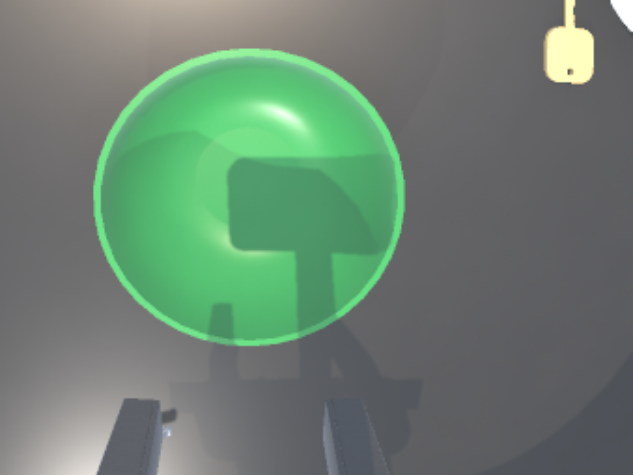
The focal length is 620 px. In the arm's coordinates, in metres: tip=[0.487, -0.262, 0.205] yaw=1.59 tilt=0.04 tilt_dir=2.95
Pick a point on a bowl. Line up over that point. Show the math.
Bowl: at (249, 197)
Going straight down, the gripper lands at: (239, 190)
Error right in the picture ≈ 0.004 m
Error up in the picture ≈ -0.004 m
Picture right, in the arm's axes = (cos(yaw), sin(yaw)) = (cos(1.59), sin(1.59)) = (-0.019, 1.000)
Picture up, in the arm's axes = (-sin(yaw), cos(yaw)) = (-1.000, -0.019)
Move = error right · picture right + error up · picture up = 0.004 · (-0.019, 1.000) + (-0.004) · (-1.000, -0.019) = (0.004, 0.004) m
New position = tip + move = (0.487, -0.262) + (0.004, 0.004) = (0.491, -0.258) m
Distance to move = √(0.004² + 0.004²) = 0.006 m
Lined up before moving (within 0.02 m)? 0.006 < 0.02, so yes
